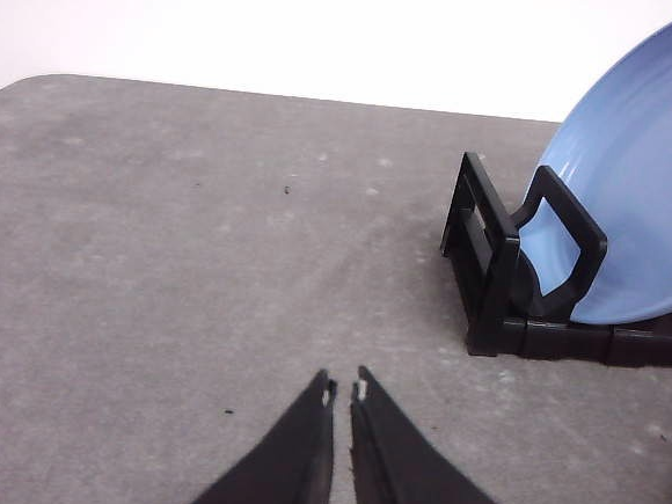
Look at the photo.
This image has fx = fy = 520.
Looking through the camera, the surface at 664,366 is about 31.0 cm away.
The surface at 360,392 sits 12.2 cm from the camera.
The camera is separated from the surface at 51,341 by 28.5 cm.
distance from the surface at 664,366 to the surface at 604,334 is roughly 5.0 cm
The surface at 604,334 appears at a camera distance of 29.6 cm.
